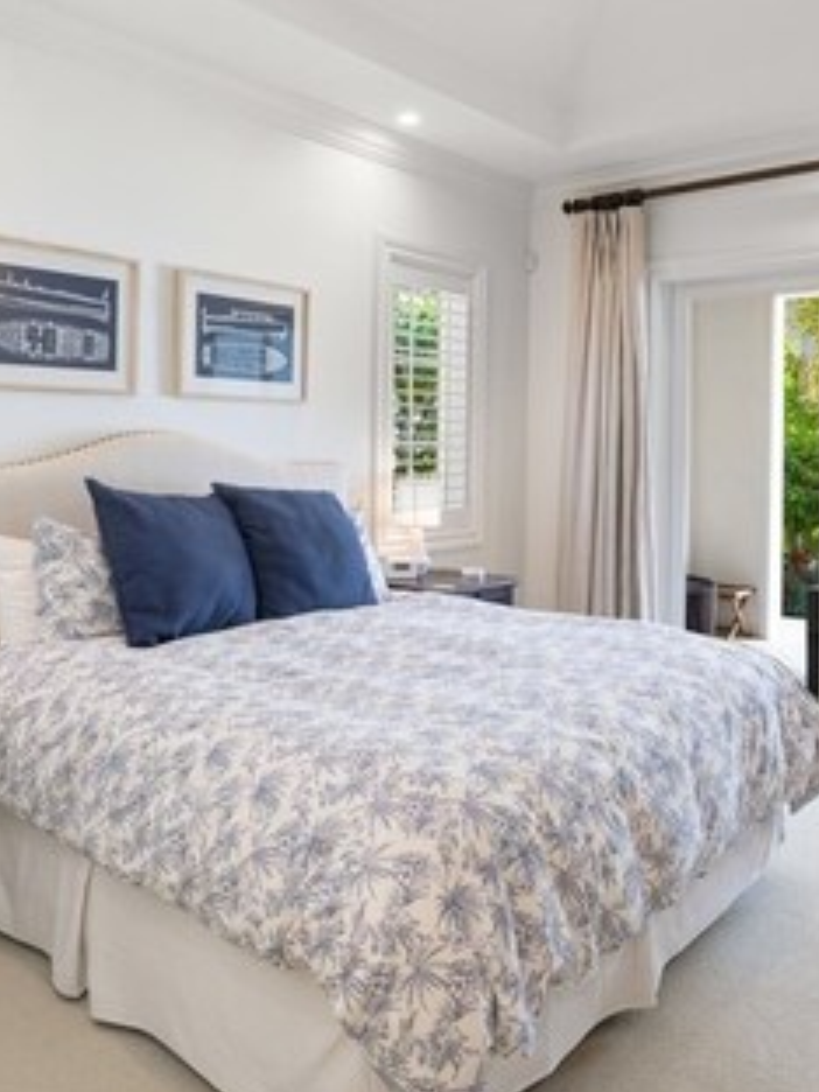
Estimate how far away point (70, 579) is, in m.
3.246
